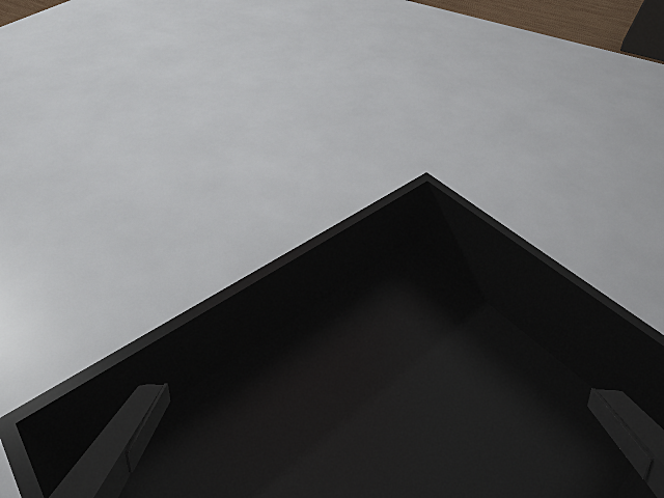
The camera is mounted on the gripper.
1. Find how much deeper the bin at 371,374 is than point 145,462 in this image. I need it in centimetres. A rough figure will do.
4cm
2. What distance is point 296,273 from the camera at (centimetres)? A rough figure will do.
26cm
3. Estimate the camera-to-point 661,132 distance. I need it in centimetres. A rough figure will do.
47cm
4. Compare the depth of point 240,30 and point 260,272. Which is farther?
Point 240,30
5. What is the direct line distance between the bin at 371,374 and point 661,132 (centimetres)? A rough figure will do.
42cm
